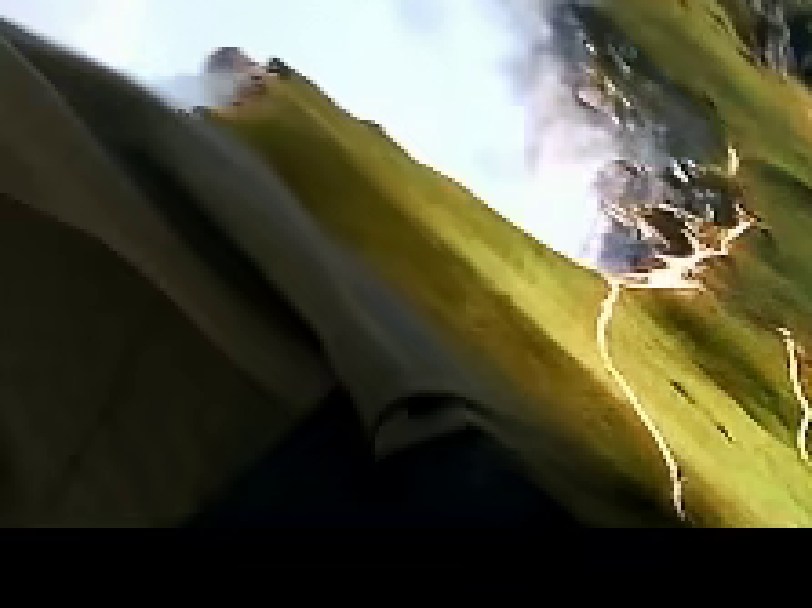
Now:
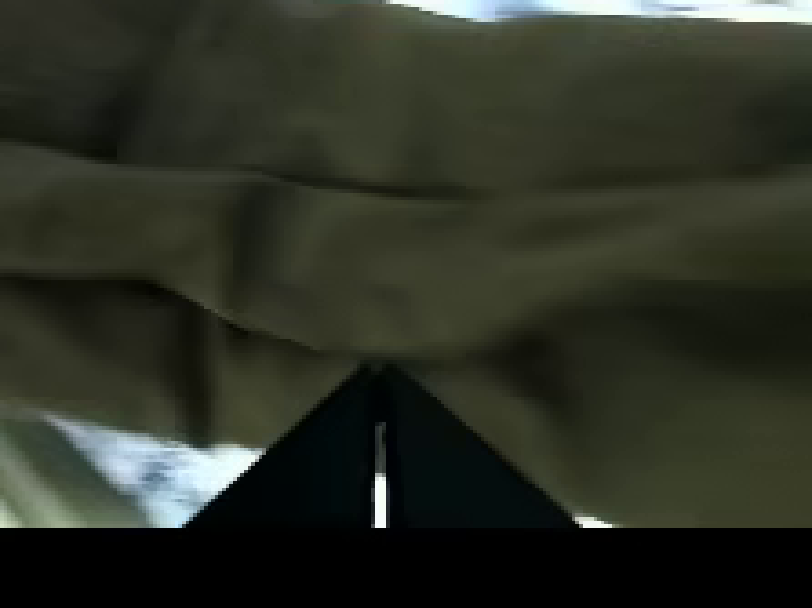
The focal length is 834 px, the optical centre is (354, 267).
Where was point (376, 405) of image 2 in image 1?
on the gripper
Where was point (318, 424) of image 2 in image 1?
on the gripper
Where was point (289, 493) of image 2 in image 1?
on the gripper
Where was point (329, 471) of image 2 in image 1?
on the gripper
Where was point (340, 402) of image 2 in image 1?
on the gripper
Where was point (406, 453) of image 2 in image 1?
on the gripper
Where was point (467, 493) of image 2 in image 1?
on the gripper
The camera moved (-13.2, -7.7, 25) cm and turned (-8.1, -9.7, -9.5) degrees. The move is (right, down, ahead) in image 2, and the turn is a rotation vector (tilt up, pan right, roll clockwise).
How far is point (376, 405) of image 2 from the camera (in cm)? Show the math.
In image 1: it moves with the camera, so can't triangulate
Estimated depth ≈ 14.6 cm
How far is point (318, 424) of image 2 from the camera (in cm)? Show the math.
In image 1: it moves with the camera, so can't triangulate
Estimated depth ≈ 13.3 cm
